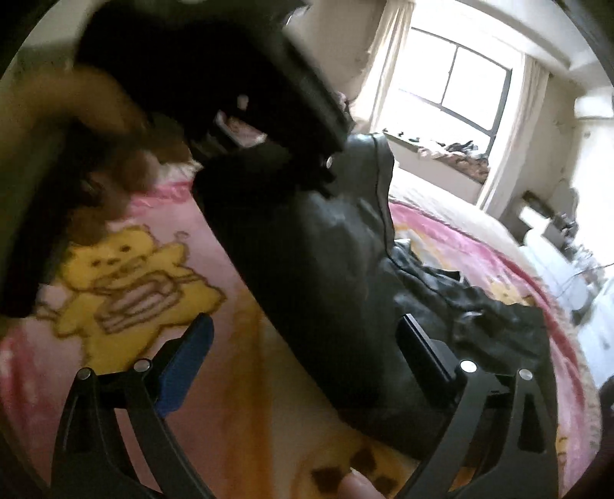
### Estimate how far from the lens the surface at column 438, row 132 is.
The depth is 2367 millimeters.

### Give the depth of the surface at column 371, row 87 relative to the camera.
The camera is 2061 millimeters from the surface at column 371, row 87.

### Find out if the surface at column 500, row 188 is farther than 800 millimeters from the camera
Yes.

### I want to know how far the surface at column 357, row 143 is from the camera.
Depth: 207 millimeters.

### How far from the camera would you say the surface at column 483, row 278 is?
That's 406 millimeters.

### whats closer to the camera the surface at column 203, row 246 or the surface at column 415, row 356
It's the surface at column 415, row 356.

